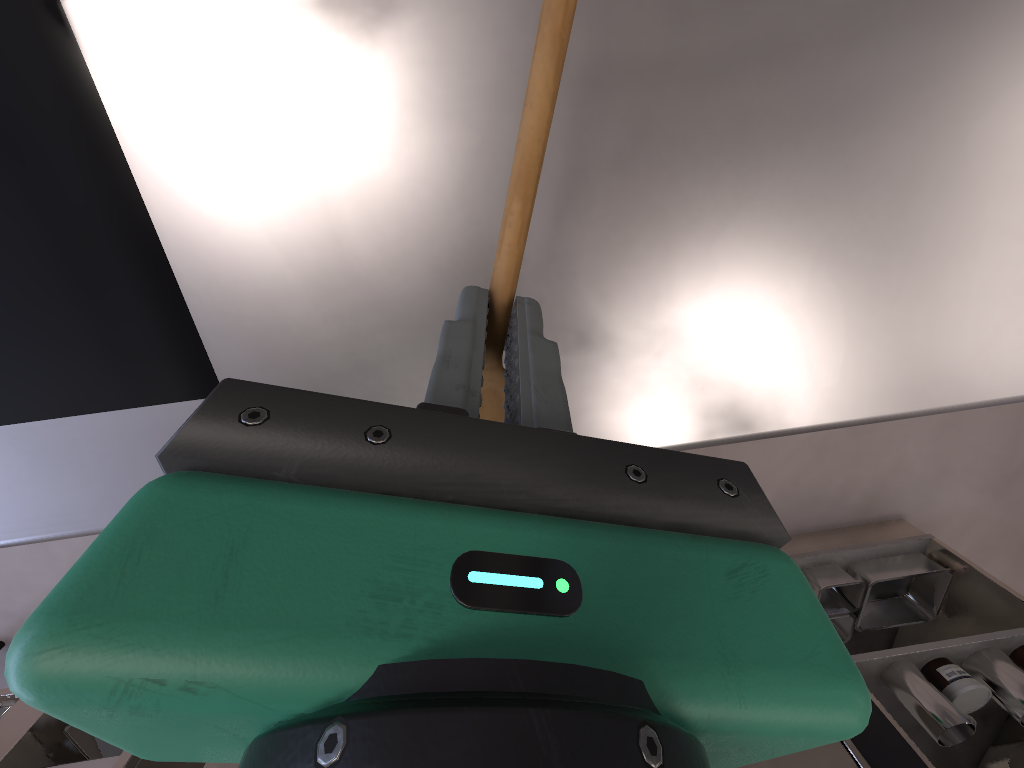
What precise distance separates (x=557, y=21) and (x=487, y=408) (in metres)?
0.142

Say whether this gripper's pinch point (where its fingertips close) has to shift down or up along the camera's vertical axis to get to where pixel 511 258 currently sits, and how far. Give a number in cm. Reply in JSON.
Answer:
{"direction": "up", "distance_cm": 1.9}

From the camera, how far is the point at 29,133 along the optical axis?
0.224 m

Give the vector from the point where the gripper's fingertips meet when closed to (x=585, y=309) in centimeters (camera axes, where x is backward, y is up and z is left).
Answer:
(-12.4, 2.5, -5.9)

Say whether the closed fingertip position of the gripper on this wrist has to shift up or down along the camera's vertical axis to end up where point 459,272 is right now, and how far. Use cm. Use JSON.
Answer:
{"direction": "up", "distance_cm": 4.7}

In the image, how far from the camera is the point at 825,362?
0.317 meters

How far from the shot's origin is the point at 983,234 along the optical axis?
28.9 centimetres

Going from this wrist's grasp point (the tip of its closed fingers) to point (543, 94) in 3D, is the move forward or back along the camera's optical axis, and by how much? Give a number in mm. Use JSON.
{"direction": "back", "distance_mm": 22}

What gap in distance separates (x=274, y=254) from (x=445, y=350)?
20.8cm

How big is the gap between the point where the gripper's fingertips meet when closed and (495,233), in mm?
123

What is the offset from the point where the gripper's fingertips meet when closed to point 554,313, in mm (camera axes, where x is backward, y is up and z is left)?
(-123, 22, -37)

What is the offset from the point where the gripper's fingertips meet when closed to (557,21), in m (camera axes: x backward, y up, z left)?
(0.026, 0.096, -0.022)

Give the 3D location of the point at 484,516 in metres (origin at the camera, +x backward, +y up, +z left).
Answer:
(-0.063, -0.021, 0.004)

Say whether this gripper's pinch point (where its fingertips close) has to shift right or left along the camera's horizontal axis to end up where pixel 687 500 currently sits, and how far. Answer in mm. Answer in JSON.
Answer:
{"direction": "right", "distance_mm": 40}

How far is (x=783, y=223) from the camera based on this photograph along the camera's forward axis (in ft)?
0.902

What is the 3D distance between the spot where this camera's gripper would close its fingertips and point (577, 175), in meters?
0.148

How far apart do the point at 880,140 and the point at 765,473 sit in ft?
4.809

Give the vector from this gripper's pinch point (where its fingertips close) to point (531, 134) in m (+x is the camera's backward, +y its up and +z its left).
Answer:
(0.020, 0.061, -0.013)

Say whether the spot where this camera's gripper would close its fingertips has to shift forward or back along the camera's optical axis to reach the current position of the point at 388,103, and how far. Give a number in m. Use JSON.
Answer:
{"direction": "forward", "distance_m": 0.070}

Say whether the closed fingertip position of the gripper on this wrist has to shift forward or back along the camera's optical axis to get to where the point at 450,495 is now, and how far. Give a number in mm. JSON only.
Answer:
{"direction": "back", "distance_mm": 97}
